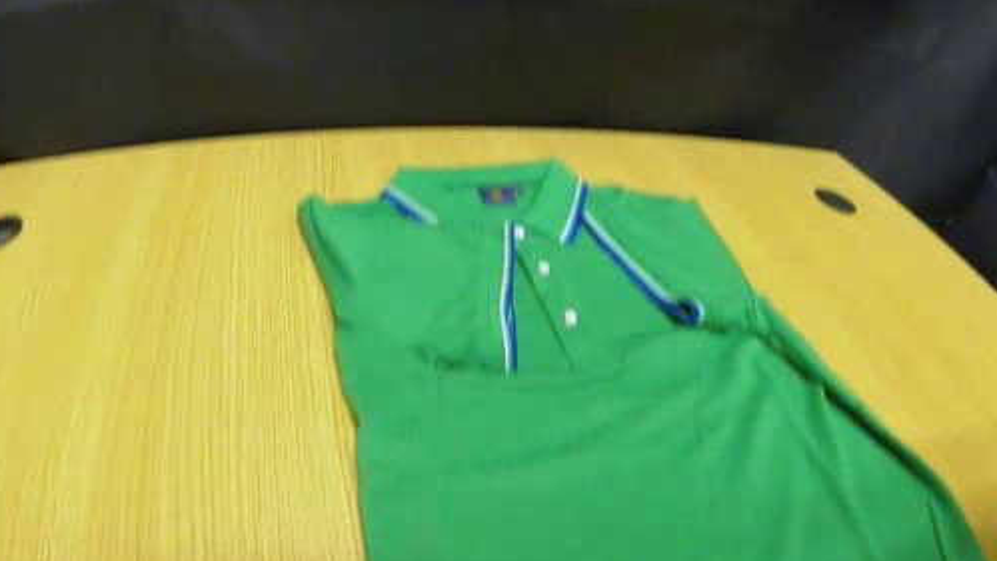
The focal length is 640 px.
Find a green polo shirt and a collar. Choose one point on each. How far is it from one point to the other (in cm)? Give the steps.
Green polo shirt: at (618, 440), depth ≈ 30.5 cm
Collar: at (440, 194), depth ≈ 46.5 cm
Gap in the image plane ≈ 20.7 cm
Depth gap = 46.5 - 30.5 = 16.0 cm
Straight-line distance = sqrt(gap in the image plane^2 + depth gap^2) = sqrt(20.7^2 + 16.0^2) = 26.2 cm
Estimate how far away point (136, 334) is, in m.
0.347
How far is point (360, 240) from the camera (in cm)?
41.1
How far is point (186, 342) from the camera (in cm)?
34.2
